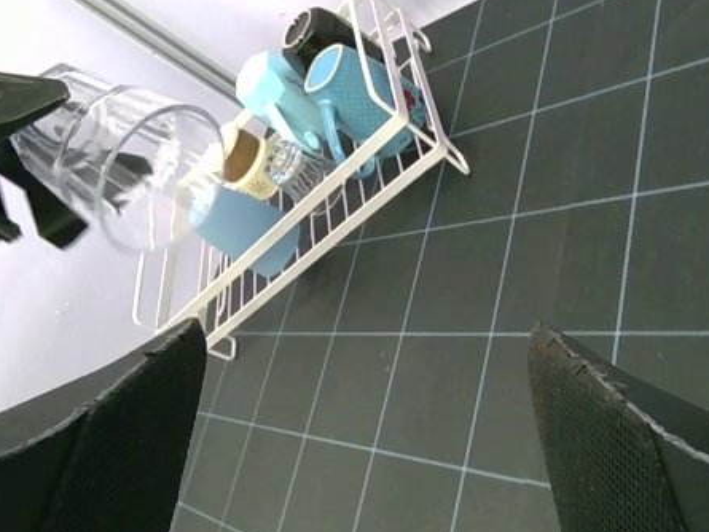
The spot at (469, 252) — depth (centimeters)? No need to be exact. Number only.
56

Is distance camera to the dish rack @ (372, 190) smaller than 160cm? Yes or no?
Yes.

